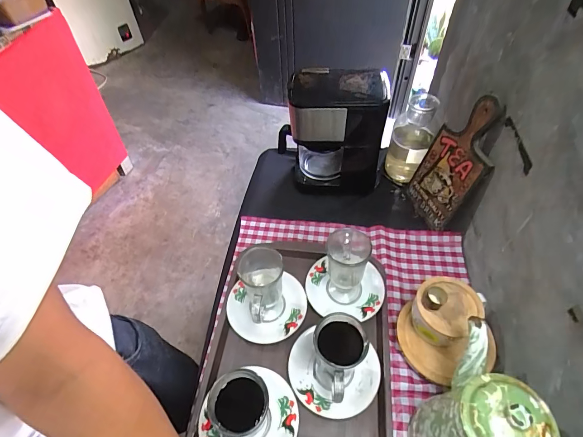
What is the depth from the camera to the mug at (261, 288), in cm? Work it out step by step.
Edge pixels: (258, 245), (263, 322)
True size parallel to the image plane ≈ 13.4 cm
Size in the image = √((263 − 258)² + (322 − 245)²) = 77 px
Focal length ≈ 340 px
Distance from the camera = focal length × true size ÷ size in the image = 340 × 13.4 ÷ 77 = 59.2 cm
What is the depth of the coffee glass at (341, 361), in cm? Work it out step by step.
Edge pixels: (340, 312), (340, 402)
True size parallel to the image plane ≈ 13.4 cm
Size in the image = 402 − 312 = 90 px
Distance from the camera = focal length × true size ÷ size in the image = 340 × 13.4 ÷ 90 = 50.6 cm
